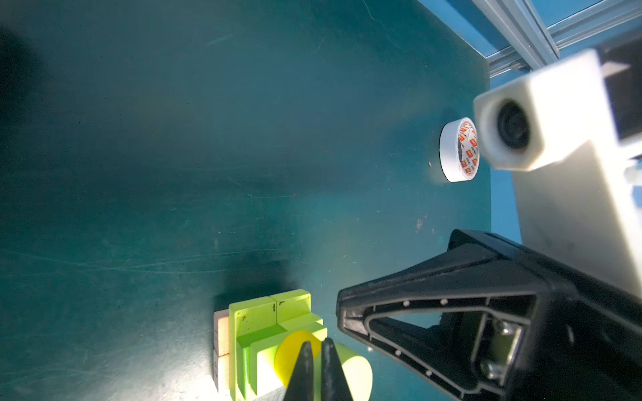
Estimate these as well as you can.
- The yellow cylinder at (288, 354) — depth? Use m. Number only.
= 0.130
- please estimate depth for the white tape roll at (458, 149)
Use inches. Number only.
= 14.9
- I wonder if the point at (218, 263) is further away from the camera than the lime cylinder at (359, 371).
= yep
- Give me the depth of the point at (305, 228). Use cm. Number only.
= 21.2
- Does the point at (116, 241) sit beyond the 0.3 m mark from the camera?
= nope
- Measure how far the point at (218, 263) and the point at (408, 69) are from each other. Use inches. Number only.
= 12.9
